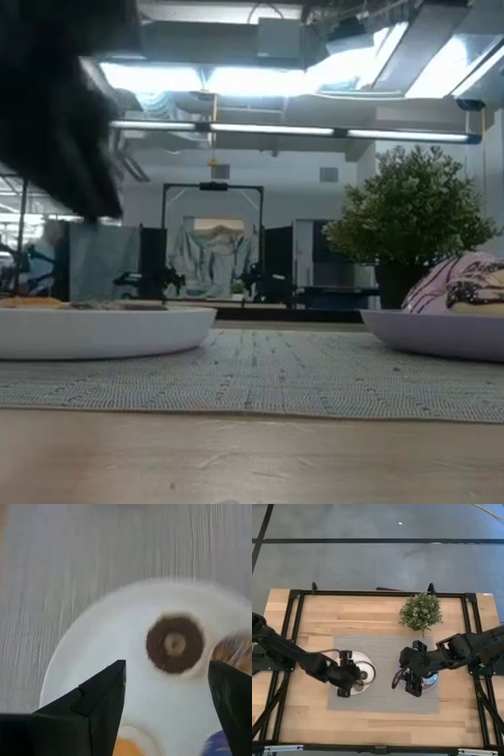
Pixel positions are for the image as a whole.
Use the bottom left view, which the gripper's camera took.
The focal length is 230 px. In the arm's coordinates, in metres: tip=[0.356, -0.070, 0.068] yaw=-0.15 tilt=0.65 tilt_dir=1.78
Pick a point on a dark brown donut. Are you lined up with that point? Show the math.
Dark brown donut: pixel (174, 644)
Where the gripper would land if lowered straight down: (177, 678)
Gap right in the picture ~ 0.000 m
Gap up in the picture ~ 0.024 m
Picture right, in the arm's axes = (cos(yaw), sin(yaw)) = (cos(-0.15), sin(-0.15)) = (0.989, -0.149)
Picture up, in the arm's axes = (-sin(yaw), cos(yaw)) = (0.149, 0.989)
Move = gap right * picture right + gap up * picture up = 0.000 * (0.989, -0.149) + 0.024 * (0.149, 0.989) = (0.004, 0.024) m
Goal = tip + move = (0.356, -0.070) + (0.004, 0.024) = (0.360, -0.046) m
Length of the move = sqrt(0.004**2 + 0.024**2) = 0.024 m
Lined up (within 0.02 m)? 0.024 >= 0.02, so no
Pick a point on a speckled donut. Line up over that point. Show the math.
Speckled donut: pixel (248, 658)
Where the gripper would land if lowered straight down: (177, 678)
Gap right in the picture ~ 0.047 m
Gap up in the picture ~ 0.010 m
Picture right, in the arm's axes = (cos(yaw), sin(yaw)) = (cos(-0.15), sin(-0.15)) = (0.989, -0.149)
Picture up, in the arm's axes = (-sin(yaw), cos(yaw)) = (0.149, 0.989)
Move = gap right * picture right + gap up * picture up = 0.047 * (0.989, -0.149) + 0.010 * (0.149, 0.989) = (0.048, 0.003) m
Goal = tip + move = (0.356, -0.070) + (0.048, 0.003) = (0.404, -0.067) m
Length of the move = sqrt(0.048**2 + 0.003**2) = 0.048 m
Lined up before moving (within 0.02 m)? 0.048 >= 0.02, so no
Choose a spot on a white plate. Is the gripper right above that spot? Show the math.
White plate: pixel (96, 643)
Where the gripper would land if lowered straight down: (177, 678)
Gap right in the picture ~ -0.065 m
Gap up in the picture ~ 0.030 m
Picture right, in the arm's axes = (cos(yaw), sin(yaw)) = (cos(-0.15), sin(-0.15)) = (0.989, -0.149)
Picture up, in the arm's axes = (-sin(yaw), cos(yaw)) = (0.149, 0.989)
Move = gap right * picture right + gap up * picture up = -0.065 * (0.989, -0.149) + 0.030 * (0.149, 0.989) = (-0.060, 0.039) m
Goal = tip + move = (0.356, -0.070) + (-0.060, 0.039) = (0.296, -0.031) m
Length of the move = sqrt((-0.060)**2 + 0.039**2) = 0.072 m
Lined up (within 0.02 m)? 0.072 >= 0.02, so no
